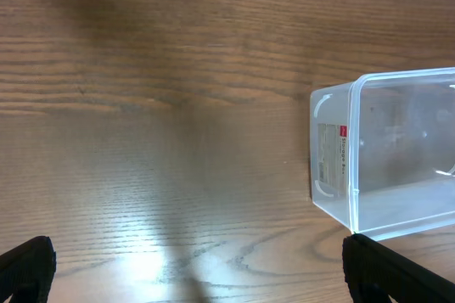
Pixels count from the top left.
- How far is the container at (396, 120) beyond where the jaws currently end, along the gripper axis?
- Estimated 322 mm.
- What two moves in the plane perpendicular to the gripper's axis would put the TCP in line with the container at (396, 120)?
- Go 281 mm to the right and 68 mm down.
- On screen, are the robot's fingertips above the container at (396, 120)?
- No.
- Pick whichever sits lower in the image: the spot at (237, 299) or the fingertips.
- The spot at (237, 299) is lower in the image.
